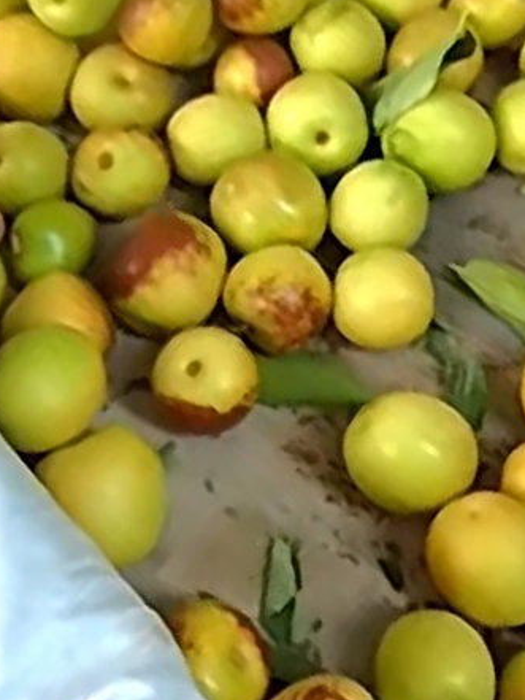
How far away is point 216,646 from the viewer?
1.064ft

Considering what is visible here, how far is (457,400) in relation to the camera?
1.287ft

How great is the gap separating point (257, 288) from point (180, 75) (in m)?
0.115

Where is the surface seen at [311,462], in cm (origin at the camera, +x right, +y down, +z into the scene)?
(1.6, 3.7, 38.7)

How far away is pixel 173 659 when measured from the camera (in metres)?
0.274

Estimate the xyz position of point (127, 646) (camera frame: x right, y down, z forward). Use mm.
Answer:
(-31, 68, 268)

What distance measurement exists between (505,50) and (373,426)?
18.4 centimetres

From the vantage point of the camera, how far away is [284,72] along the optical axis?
435 mm

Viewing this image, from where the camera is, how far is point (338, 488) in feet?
1.254

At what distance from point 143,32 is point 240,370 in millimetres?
134

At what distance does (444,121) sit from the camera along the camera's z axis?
407 mm

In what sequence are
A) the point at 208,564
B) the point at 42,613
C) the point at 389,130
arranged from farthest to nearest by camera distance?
the point at 389,130 > the point at 208,564 > the point at 42,613

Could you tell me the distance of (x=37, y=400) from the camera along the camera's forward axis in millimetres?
343

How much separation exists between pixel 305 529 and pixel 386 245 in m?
0.100

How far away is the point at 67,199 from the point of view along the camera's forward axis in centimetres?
41.4

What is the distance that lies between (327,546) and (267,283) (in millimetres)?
87

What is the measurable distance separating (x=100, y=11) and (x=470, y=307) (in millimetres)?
172

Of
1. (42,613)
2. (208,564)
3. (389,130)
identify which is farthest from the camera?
(389,130)

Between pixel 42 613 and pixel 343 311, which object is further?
pixel 343 311

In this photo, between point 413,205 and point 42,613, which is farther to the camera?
point 413,205

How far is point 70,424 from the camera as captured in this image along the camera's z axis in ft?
1.148

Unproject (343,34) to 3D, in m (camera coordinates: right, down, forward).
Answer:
(0.031, -0.120, 0.428)
